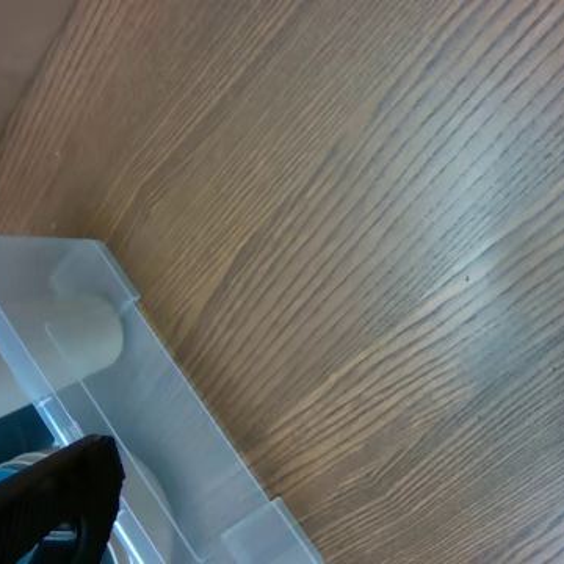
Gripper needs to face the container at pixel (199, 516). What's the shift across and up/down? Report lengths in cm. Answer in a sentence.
Centering the claw on the container at pixel (199, 516) means moving it 13.8 centimeters to the left and 30.3 centimeters down.

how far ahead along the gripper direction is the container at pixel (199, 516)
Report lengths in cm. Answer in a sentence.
Projected onto the approach axis, the distance from the fingertips to the container at pixel (199, 516) comes to 24.6 centimeters.

